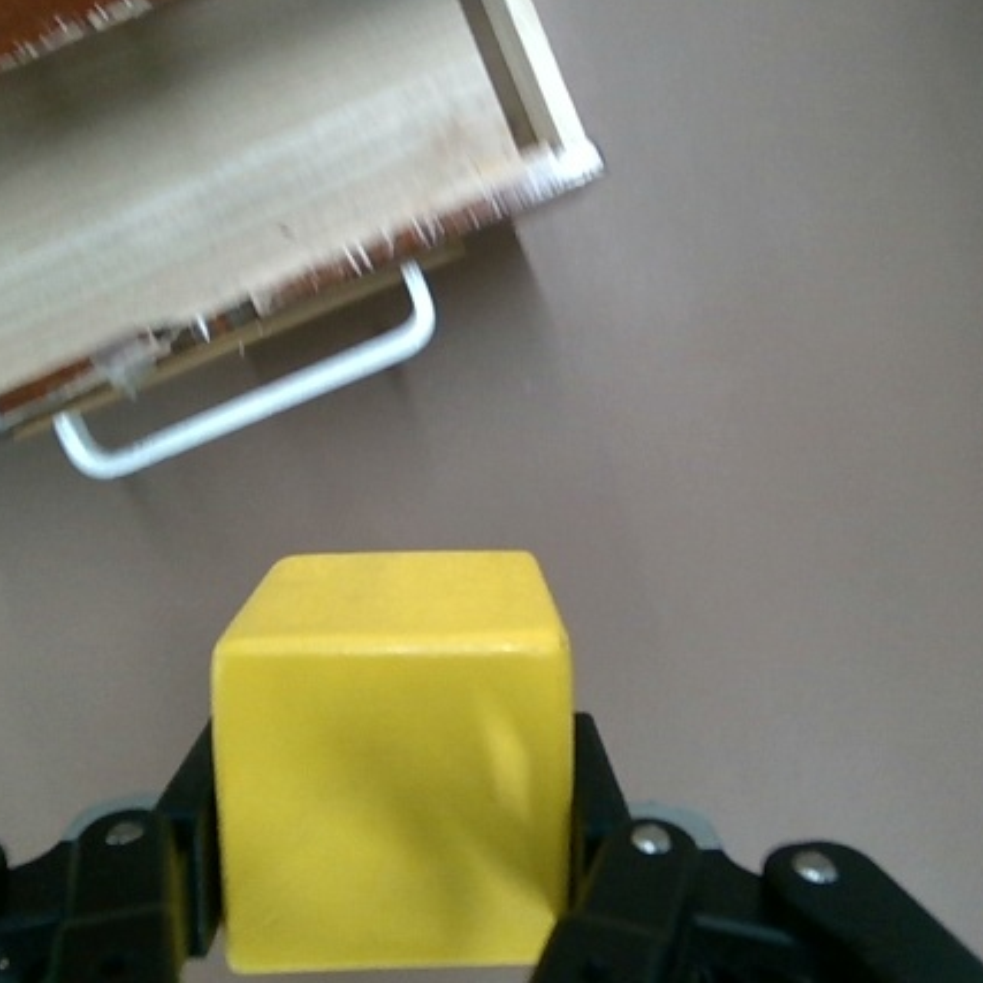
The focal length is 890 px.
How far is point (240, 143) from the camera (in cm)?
39.1
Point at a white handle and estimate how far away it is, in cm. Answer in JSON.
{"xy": [104, 463], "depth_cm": 37.4}
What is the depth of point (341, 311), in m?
0.516
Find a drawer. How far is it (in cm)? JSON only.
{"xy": [155, 194], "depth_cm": 39.3}
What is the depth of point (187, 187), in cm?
39.2
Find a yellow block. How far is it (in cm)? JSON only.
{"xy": [397, 684], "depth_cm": 12.3}
